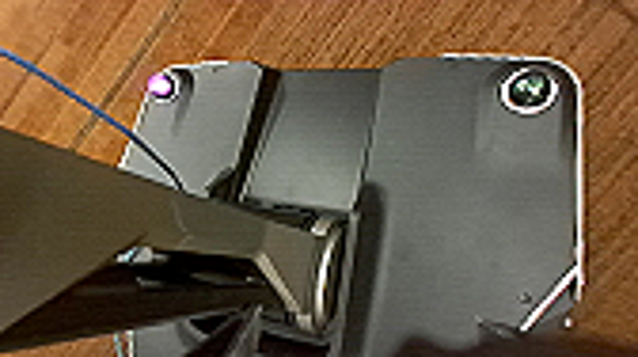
does the point at (210, 81) sit further than 100 cm away from the lens
Return a boolean. false
What depth would a depth sensor at the camera report for the point at (567, 119) in cm? Tell me briefly. Approximately 37.8 cm.
Give the depth of the point at (203, 161) relative to the camera. (Unit: cm) Tell me briefly. 52.3 cm or so.
the depth at the point at (108, 267) in cm? Tell me briefly. It's about 19.8 cm away.
Distance of the point at (567, 119) relative to the point at (100, 74) in cm? Tell me briefly. I'd say 116.2 cm.
